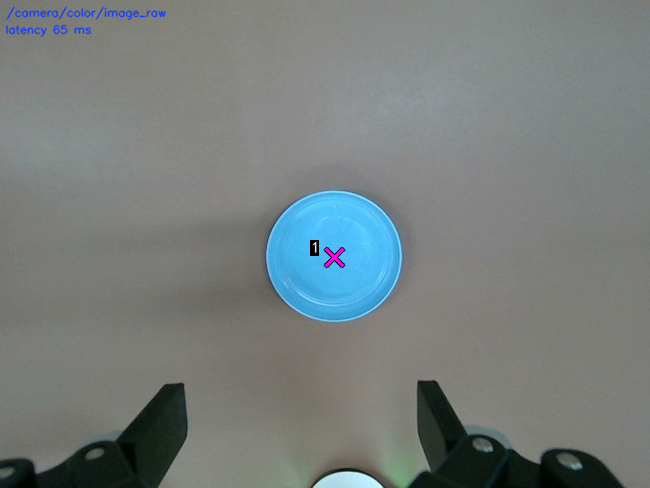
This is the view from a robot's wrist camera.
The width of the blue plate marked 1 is 19.7 centimetres.
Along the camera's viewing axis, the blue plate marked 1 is 59.4 centimetres out.
